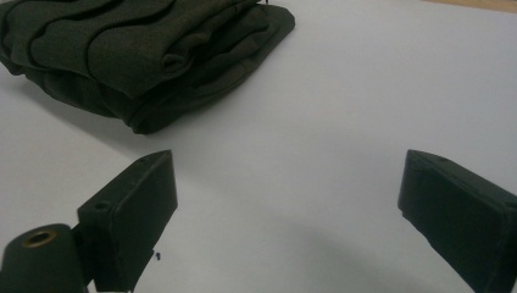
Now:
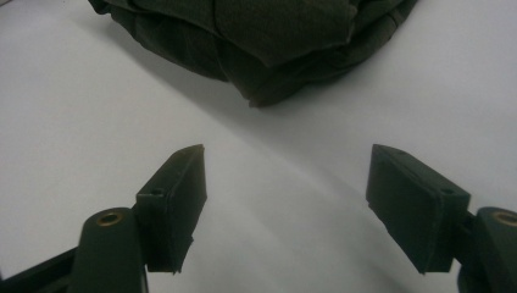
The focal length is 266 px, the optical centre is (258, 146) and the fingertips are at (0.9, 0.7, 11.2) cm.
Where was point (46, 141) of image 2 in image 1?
out of view
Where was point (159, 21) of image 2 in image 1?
[60, 75]
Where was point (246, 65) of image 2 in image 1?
[124, 100]
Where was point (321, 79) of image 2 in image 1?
[186, 108]
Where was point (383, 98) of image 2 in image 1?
[244, 121]
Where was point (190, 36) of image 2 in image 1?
[84, 84]
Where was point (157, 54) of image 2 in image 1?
[64, 102]
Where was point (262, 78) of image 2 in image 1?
[134, 108]
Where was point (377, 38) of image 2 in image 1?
[226, 78]
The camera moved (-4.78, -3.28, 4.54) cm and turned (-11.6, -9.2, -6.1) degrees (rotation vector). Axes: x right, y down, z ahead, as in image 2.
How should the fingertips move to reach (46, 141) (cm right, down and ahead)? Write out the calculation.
Match in image 1: out of view, so can't triangulate
Depth by eye ≈ 16.4 cm
Right of the camera = (x − centre x) × depth ÷ focal length = (46 − 258) × 16.4 ÷ 266 = -13.1 cm
Down from the camera = (y − centre y) × depth ÷ focal length = (141 − 146) × 16.4 ÷ 266 = -0.3 cm
Offset = (right, down, depth) − fingertips = (-13.1, -0.3, 16.4) − (0.9, 0.7, 11.2) = (-14.0, -1.0, 5.2) cm
Between the fingers? no
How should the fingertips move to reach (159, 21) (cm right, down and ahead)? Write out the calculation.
Match in image 1: (60, 75)
Lens distortion: small
Without the rotation = (60, 75) rotated by (11.6, 9.2, 6.1) degrees = (118, 5)
Shift in x = 118 − 159 = -41 px
Pixels from centre = 118 − 258 = -140 px
Depth = (focal length × move right − pixels from centre × move ahead) ÷ shift = (266 × (-4.78) − (-140) × 4.54) ÷ (-41) = (-1271.48 − (-635.6)) ÷ (-41) = -635.88 ÷ (-41) = 15.5 cm
Right of the camera = (x − centre x) × depth ÷ focal length = (159 − 258) × 15.5 ÷ 266 = -5.8 cm
Down from the camera = (y − centre y) × depth ÷ focal length = (21 − 146) × 15.5 ÷ 266 = -7.3 cm
Offset = (right, down, depth) − fingertips = (-5.8, -7.3, 15.5) − (0.9, 0.7, 11.2) = (-6.7, -8.0, 4.3) cm
Between the fingers? no
